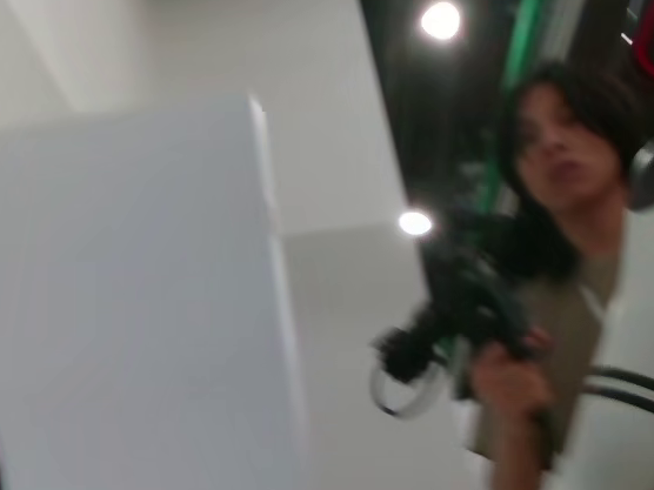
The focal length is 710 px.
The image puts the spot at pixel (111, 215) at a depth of 36.4 in.
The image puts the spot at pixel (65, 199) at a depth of 37.2 in.
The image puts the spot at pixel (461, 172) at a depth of 159.5 in.
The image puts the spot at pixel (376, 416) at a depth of 67.0 in.
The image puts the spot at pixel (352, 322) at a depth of 71.7 in.
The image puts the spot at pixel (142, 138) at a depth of 38.4 in.
